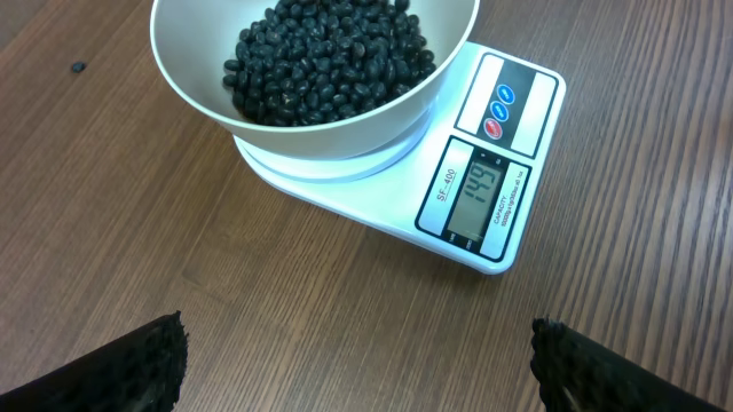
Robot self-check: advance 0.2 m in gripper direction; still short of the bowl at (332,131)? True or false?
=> False
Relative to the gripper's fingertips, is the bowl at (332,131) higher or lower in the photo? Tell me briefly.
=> In the photo, the bowl at (332,131) appears higher than the gripper's fingertips.
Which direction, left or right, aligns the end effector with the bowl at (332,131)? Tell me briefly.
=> With respect to the fingers, the bowl at (332,131) is located on the left.
